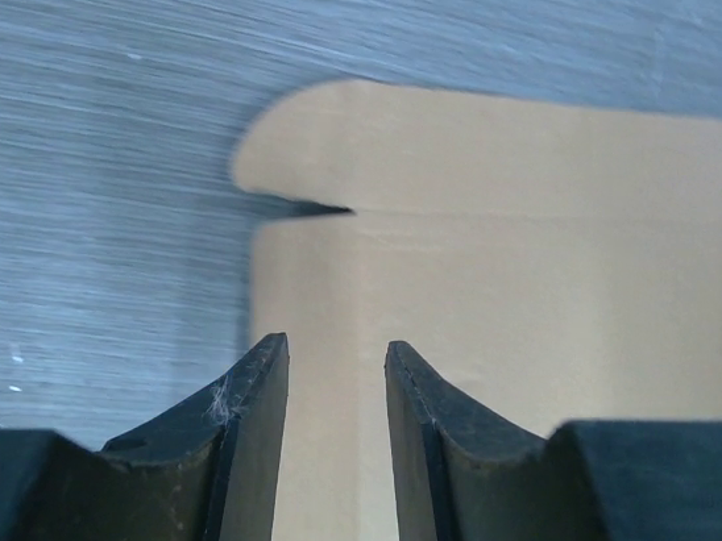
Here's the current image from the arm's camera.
Which of pixel <426, 3> and pixel <693, 58> is at the greater distance from the camera?
=> pixel <693, 58>
Which of pixel <20, 416> and pixel <621, 165> is at the greater distance from the camera?
=> pixel <621, 165>
Please report the distance between the lens and pixel <185, 336>. A rough figure will do.
=> 10 inches
If I drew a straight line from pixel <365, 200> to pixel <30, 158>, how long would it be? A rough figure will do.
=> 6 inches
depth of pixel <30, 158>
A rough figure will do.
=> 9 inches
If I'm looking through this camera, how far away is pixel <365, 200>? A rough figure will do.
=> 10 inches
